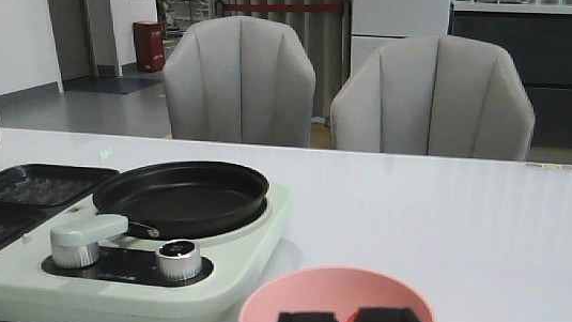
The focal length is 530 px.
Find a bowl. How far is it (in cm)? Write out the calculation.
Pixel: (340, 290)
Endpoints: (239, 320), (419, 293)
Span in the image = √((419 - 239)² + (320 - 293)²) = 182 px
Actual span ≈ 13.4 cm
Depth = focal length × actual span / span in the image = 530 × 13.4 / 182 = 39.0 cm
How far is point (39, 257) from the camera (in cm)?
42.3
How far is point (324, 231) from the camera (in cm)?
61.5
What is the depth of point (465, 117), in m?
1.291
